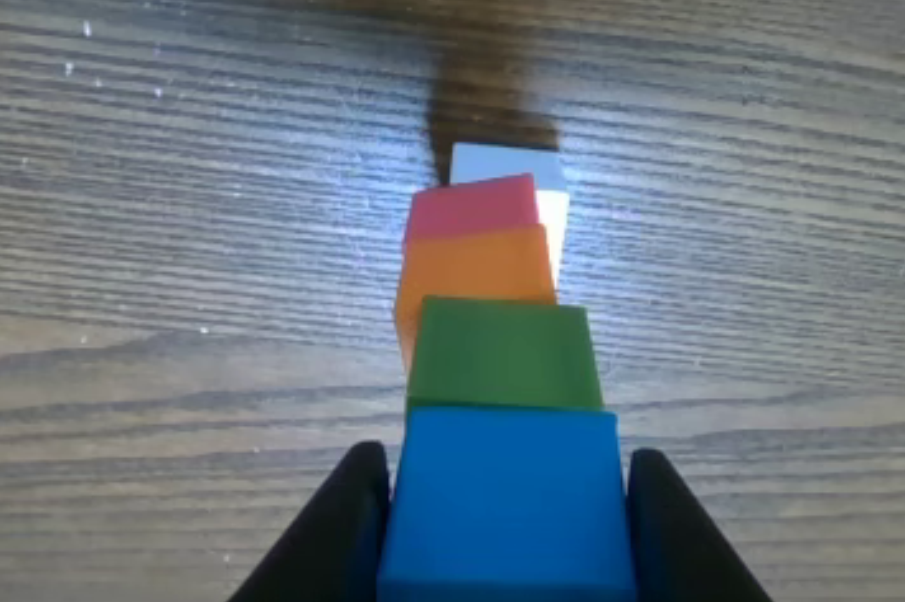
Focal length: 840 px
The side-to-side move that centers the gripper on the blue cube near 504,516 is 0.1 centimetres right.
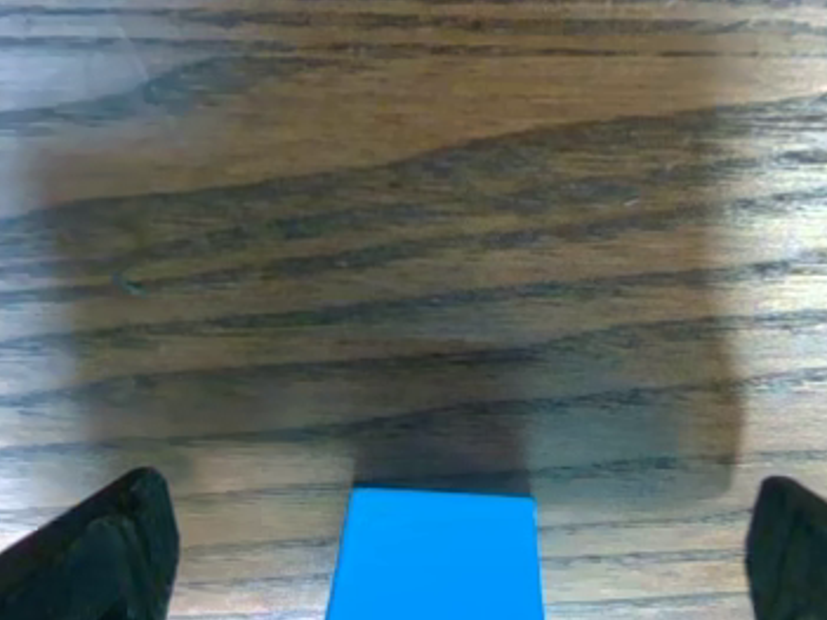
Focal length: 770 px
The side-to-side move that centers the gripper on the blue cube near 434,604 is 0.2 centimetres left.
